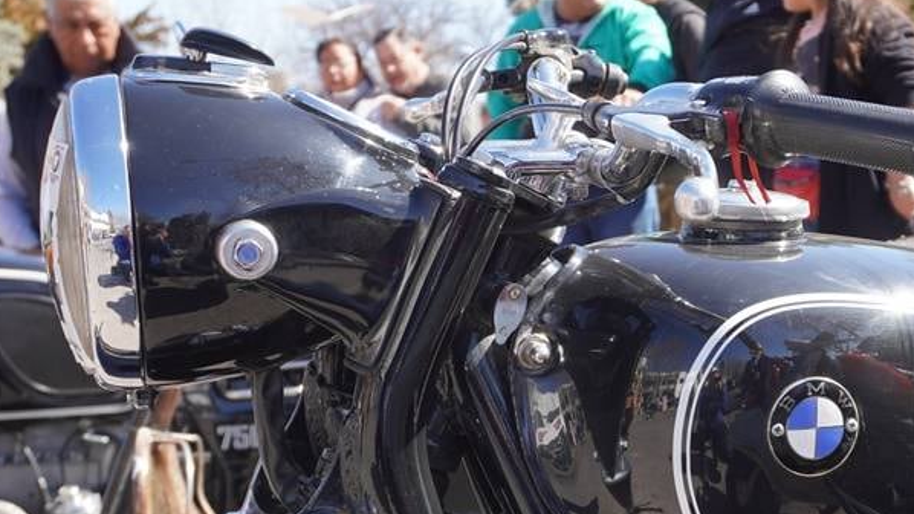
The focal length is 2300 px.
**Question:** What distance is there between the chrome headlight housing near 93,233 and the black handlebar grip near 833,127? Answer in m.
**Answer:** 0.41 metres

**Question:** What distance is there between pixel 188,276 and pixel 326,196? Answer in m.
**Answer:** 0.09 metres

**Question:** What distance is there between pixel 469,370 and pixel 815,343? Answer in m.
**Answer:** 0.21 metres

**Question:** For this image, determine the depth of the black handlebar grip near 833,127. Answer in m.
**Answer:** 1.31 metres

**Question:** What is the depth value of pixel 188,276? Answer in m.
**Answer:** 1.27 metres

**Question:** Please report the distance between the lens and the chrome headlight housing near 93,233. Answer in m.
**Answer:** 1.25 metres

